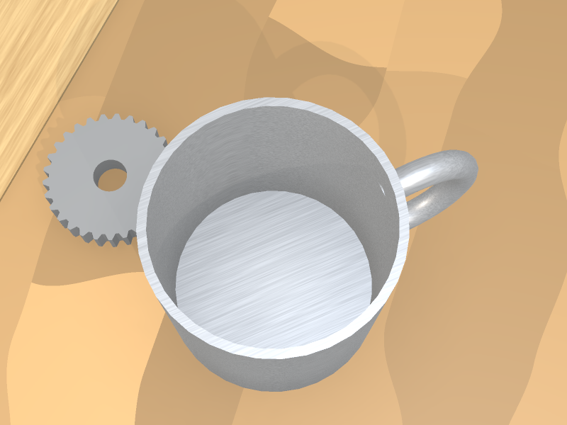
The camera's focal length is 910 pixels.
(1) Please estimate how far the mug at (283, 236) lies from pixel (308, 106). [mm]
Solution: Approximately 87mm.
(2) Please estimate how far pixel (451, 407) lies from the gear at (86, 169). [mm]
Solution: Approximately 171mm.
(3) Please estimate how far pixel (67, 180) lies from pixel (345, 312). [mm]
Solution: Approximately 122mm.
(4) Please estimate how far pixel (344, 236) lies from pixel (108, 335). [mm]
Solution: Approximately 101mm.
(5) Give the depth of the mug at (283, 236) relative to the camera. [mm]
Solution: The depth is 363mm.
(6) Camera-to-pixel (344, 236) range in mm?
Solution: That's 363mm.
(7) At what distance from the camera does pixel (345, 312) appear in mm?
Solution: I'd estimate 354mm.
